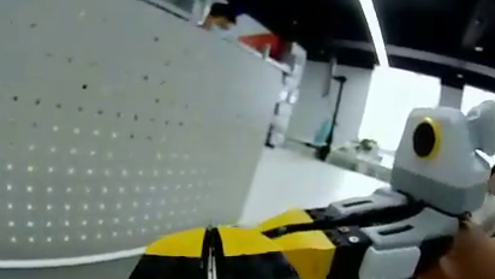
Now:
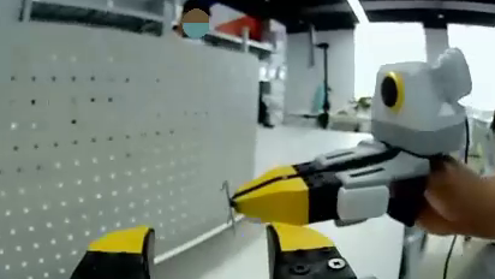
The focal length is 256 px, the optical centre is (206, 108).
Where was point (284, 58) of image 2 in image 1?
[298, 83]
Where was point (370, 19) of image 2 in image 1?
[391, 64]
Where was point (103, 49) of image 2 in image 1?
[133, 21]
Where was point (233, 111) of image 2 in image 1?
[246, 118]
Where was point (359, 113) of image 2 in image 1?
[359, 154]
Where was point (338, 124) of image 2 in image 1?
[336, 159]
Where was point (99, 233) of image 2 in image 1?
[80, 213]
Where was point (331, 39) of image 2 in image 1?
[348, 74]
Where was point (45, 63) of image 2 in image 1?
[69, 18]
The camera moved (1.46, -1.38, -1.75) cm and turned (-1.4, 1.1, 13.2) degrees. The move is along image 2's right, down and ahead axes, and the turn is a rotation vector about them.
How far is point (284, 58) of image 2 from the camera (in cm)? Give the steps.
Match in image 1: (298, 83)
Lens distortion: small
Corrected for the turn = (298, 83) rotated by (1.4, -1.1, -13.2) degrees = (284, 57)
Disparity in y = 57 - 58 = -1 px, too small to triangulate
Depth by eye ≈ 458.5 cm
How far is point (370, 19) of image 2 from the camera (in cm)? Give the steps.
Match in image 1: (391, 64)
Lens distortion: too large to triangulate
Depth by eye ≈ 409.3 cm
